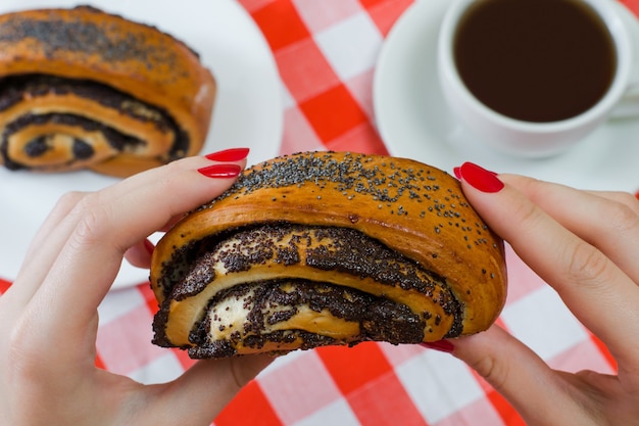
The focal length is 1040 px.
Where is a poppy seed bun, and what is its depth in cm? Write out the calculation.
Position in the image: (328, 259)
Edge pixels: (150, 278), (502, 244)
Size in the image = sqrt((502 - 150)^2 + (278 - 244)^2) = 354 px
Real size ≈ 11.0 cm
Depth = focal length * real size / size in the image = 1040 * 11.0 / 354 = 32.3 cm
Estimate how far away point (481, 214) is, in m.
0.35
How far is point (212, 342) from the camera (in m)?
0.33
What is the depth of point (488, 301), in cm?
33.3
